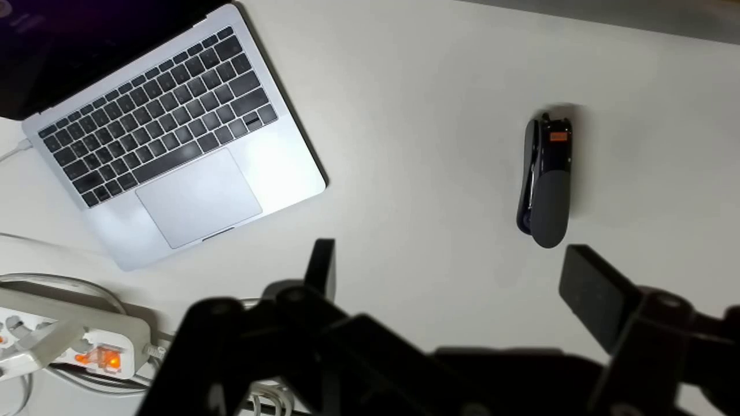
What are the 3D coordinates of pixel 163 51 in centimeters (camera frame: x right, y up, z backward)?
(-22.3, 17.0, -45.4)

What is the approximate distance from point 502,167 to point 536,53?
0.120 meters

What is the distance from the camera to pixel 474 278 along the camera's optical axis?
52.1cm

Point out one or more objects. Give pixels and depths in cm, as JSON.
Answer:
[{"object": "laptop", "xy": [200, 200], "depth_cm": 51.1}]

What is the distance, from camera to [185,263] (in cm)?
55.5

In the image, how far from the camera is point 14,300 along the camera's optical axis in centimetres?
57.2

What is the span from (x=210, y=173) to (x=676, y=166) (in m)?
0.513

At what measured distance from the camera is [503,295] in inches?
20.72

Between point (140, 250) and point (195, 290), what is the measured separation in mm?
85

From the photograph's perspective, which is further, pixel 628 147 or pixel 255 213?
pixel 255 213

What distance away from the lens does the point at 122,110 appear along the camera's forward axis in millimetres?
483

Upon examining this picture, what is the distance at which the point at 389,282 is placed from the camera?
53.6cm

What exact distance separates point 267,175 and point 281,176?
0.017 meters

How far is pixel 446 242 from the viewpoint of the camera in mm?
508

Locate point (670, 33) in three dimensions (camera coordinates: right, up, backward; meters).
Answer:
(0.283, 0.168, -0.404)

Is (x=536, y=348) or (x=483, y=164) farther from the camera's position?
(x=536, y=348)

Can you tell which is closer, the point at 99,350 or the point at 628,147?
the point at 628,147

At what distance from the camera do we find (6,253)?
1.902ft
